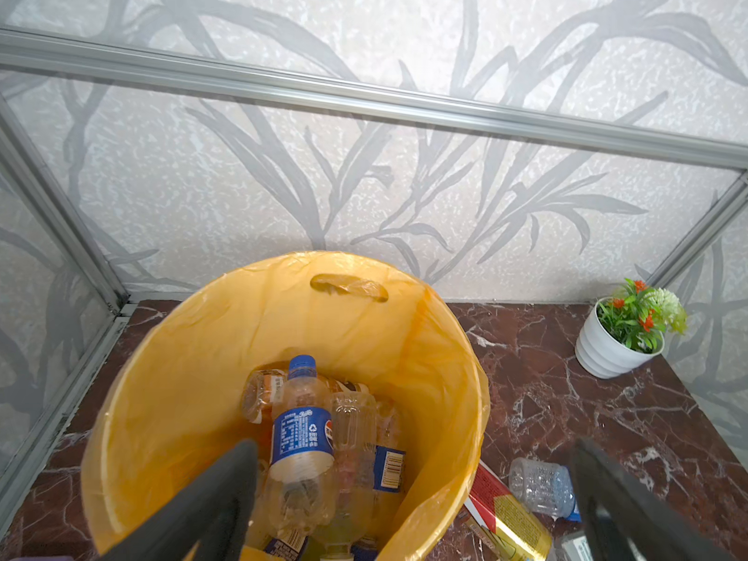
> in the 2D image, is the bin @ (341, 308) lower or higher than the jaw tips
higher
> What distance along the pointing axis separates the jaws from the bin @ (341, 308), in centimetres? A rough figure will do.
~26 cm
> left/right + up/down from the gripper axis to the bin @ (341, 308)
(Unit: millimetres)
81 mm left, 109 mm down
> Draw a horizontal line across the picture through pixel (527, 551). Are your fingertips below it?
no
